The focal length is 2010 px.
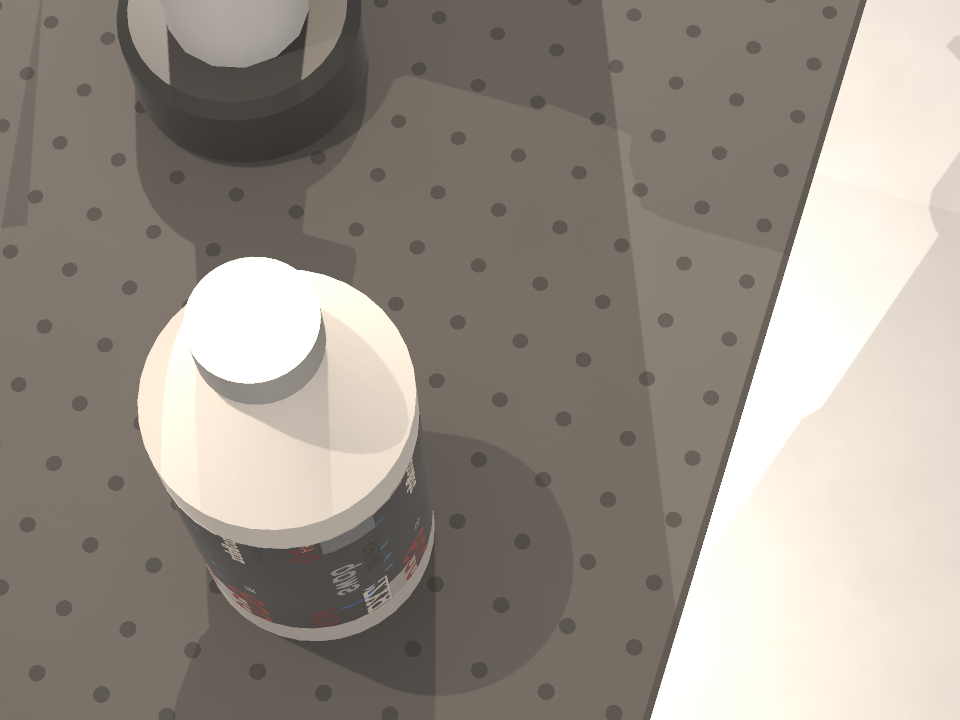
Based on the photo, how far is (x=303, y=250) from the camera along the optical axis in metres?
0.613

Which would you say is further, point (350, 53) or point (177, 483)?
point (350, 53)

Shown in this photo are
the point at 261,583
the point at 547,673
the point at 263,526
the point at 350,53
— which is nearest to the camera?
the point at 263,526

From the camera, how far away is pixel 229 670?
56.5 cm

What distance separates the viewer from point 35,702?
563 mm

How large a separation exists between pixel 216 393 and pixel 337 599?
101mm

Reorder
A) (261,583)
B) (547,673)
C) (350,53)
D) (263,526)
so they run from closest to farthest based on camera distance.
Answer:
(263,526)
(261,583)
(547,673)
(350,53)

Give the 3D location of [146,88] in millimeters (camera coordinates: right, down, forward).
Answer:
(-100, -81, 600)

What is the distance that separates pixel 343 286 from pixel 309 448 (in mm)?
49

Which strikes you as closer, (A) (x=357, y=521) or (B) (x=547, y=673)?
(A) (x=357, y=521)

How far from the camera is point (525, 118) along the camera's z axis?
0.629 meters

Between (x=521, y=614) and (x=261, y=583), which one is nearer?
(x=261, y=583)

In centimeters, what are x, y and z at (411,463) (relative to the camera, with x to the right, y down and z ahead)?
(-1.7, 2.5, 49.2)

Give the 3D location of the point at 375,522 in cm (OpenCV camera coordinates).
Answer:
(-2.6, 4.0, 49.2)

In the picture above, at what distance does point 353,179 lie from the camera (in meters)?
0.622

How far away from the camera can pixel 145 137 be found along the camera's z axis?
2.064ft

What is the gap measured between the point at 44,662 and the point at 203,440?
14.1cm

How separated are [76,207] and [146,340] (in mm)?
51

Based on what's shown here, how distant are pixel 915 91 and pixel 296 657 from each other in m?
1.006

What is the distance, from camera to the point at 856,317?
54.90 inches

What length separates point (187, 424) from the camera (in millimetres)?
461

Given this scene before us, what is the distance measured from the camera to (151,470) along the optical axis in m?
0.588
